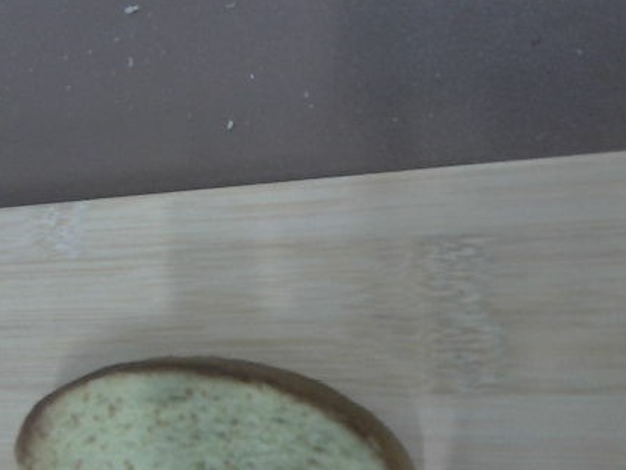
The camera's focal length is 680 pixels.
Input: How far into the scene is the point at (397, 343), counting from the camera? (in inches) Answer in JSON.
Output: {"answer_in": 6.5}
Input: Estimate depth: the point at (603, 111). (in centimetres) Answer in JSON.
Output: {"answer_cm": 17.2}
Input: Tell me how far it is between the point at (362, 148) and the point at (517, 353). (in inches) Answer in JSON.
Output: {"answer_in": 2.7}
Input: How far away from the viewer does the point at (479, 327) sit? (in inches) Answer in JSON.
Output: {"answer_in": 6.4}
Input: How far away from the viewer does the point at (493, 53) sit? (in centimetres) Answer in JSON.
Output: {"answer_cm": 18.1}
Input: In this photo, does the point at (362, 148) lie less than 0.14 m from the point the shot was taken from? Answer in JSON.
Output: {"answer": false}
